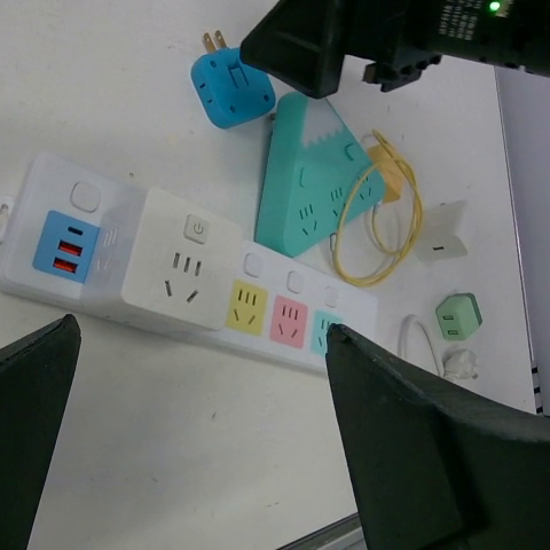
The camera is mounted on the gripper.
### If this photo were mirrored horizontally, would the teal socket block @ (458, 314) appear to the left or right of the power strip @ (81, 229)?
Left

### Counting pixel columns from the left edge, does the teal socket block @ (458, 314) come before the middle column?
No

### Would the power strip @ (81, 229) need a longer hook than the teal socket block @ (458, 314) to pull it in to the camera?
No

### Which statement about distance from the camera is true: the power strip @ (81, 229) is nearer or the teal socket block @ (458, 314) is nearer?
The power strip is nearer

